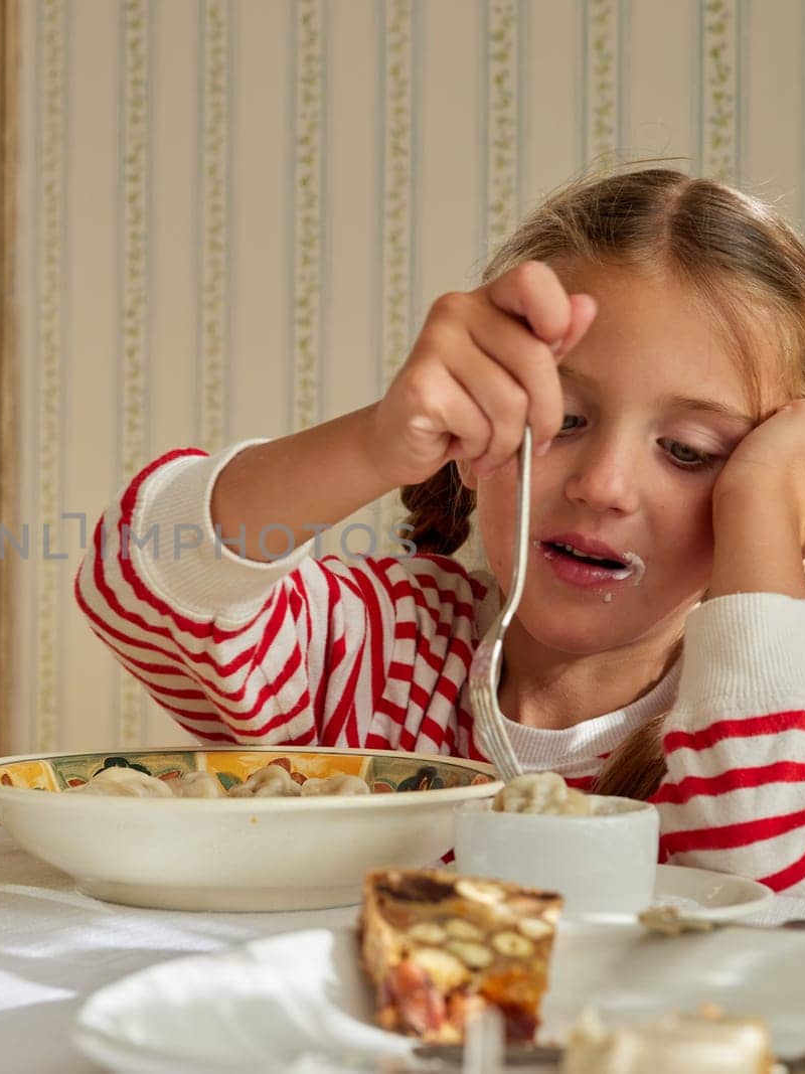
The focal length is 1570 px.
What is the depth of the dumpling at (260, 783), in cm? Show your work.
Endpoints: (228, 791), (301, 789)
True span ~ 3.0 cm
Apparent span = sqrt((301 - 228)**2 + (791 - 789)**2) = 73 px
Distance from the camera = focal length * true span / apparent span = 1570 * 3.0 / 73 = 64.5 cm
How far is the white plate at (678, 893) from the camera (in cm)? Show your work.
Endpoints: (603, 916), (754, 915)
True span ~ 5.5 cm
Apparent span = sqrt((754 - 603)**2 + (916 - 915)**2) = 151 px
Distance from the camera = focal length * true span / apparent span = 1570 * 5.5 / 151 = 57.2 cm
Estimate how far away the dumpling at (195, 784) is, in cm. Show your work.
Endpoints: (170, 784), (222, 785)
True span ~ 2.2 cm
Apparent span = sqrt((222 - 170)**2 + (785 - 784)**2) = 52 px
Distance from the camera = focal length * true span / apparent span = 1570 * 2.2 / 52 = 66.4 cm
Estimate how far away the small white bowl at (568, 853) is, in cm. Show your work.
Endpoints: (453, 861), (658, 861)
True span ~ 6.5 cm
Apparent span = 658 - 453 = 205 px
Distance from the camera = focal length * true span / apparent span = 1570 * 6.5 / 205 = 49.8 cm
